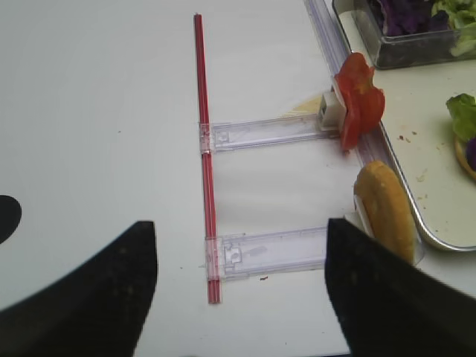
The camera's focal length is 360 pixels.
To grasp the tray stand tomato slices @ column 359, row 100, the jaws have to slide right.
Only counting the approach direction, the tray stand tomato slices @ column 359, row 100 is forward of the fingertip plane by 25.7 cm.
